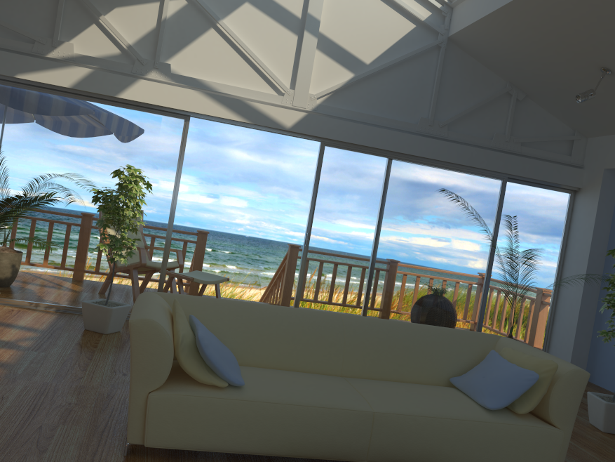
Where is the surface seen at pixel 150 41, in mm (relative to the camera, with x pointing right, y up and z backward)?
(-1445, 1740, -5751)

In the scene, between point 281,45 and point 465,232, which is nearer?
point 281,45

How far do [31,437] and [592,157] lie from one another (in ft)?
19.5

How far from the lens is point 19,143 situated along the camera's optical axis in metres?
5.59

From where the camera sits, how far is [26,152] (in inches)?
221

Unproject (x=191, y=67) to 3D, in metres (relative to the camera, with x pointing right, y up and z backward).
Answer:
(-1.09, 1.53, -5.84)

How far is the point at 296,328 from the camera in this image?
365 cm

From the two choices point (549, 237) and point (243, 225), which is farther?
point (243, 225)

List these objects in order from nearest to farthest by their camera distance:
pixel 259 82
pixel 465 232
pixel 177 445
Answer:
1. pixel 177 445
2. pixel 259 82
3. pixel 465 232

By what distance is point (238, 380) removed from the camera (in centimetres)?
297

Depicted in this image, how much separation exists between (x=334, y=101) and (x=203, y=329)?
358 centimetres

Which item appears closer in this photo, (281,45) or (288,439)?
(288,439)

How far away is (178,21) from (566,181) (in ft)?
14.1

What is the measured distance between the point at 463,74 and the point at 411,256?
1.96 meters

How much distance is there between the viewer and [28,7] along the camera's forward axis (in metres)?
5.52

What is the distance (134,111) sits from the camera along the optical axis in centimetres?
578

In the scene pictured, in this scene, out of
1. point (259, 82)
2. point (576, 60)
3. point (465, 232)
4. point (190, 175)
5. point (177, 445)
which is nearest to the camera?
point (177, 445)

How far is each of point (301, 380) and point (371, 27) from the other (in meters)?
4.09

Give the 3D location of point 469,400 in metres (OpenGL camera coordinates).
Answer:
(0.90, -0.94, -3.42)

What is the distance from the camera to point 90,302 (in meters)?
5.13

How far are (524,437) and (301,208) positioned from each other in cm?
970

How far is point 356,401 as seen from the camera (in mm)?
3111

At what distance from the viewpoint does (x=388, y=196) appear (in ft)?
20.7
